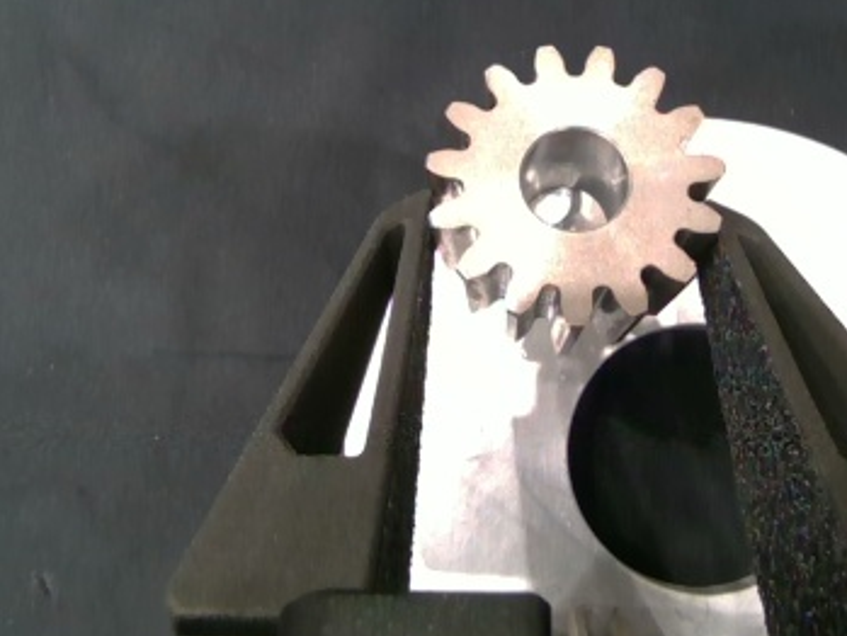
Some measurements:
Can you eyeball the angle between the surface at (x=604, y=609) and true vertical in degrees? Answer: ~81 deg
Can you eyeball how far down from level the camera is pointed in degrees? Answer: ~79 deg
